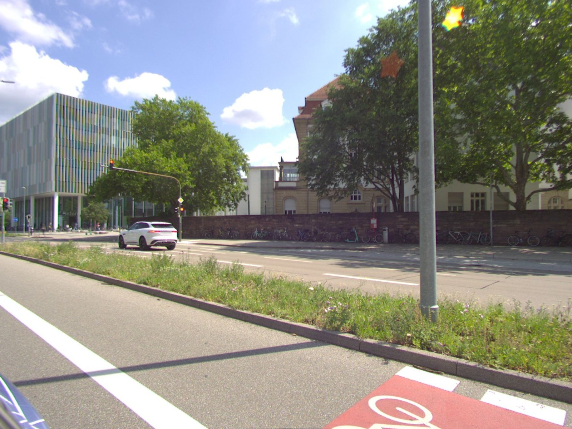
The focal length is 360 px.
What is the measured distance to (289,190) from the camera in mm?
47324

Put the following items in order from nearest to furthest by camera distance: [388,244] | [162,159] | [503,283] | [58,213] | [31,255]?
[503,283], [31,255], [388,244], [162,159], [58,213]

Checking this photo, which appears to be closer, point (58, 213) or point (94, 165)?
point (58, 213)

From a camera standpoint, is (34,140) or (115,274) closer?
(115,274)

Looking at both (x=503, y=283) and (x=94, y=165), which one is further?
(x=94, y=165)

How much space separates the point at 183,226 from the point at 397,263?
92.6 feet

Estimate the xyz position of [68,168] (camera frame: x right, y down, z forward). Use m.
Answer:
(-45.70, -9.45, 75.43)

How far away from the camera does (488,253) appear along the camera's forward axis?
58.6 feet

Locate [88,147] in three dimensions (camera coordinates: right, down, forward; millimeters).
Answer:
(-43058, -14172, 78562)

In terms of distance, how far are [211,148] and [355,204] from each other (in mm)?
19380

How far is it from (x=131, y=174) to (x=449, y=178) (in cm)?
2970

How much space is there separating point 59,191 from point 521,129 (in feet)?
267

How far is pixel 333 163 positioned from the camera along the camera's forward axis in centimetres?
2581

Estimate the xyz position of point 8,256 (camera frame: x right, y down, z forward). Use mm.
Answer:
(-12383, 1843, 16074)

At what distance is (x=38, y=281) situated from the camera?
8.99 metres

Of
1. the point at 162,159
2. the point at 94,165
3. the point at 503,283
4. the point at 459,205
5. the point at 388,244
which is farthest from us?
the point at 94,165

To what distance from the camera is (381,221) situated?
1044 inches

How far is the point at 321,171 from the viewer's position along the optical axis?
2520 centimetres

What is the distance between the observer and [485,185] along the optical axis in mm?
29868

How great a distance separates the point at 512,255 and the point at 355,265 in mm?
8553

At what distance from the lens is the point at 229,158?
131 ft

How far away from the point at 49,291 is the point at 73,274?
8.27 feet

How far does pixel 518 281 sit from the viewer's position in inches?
384
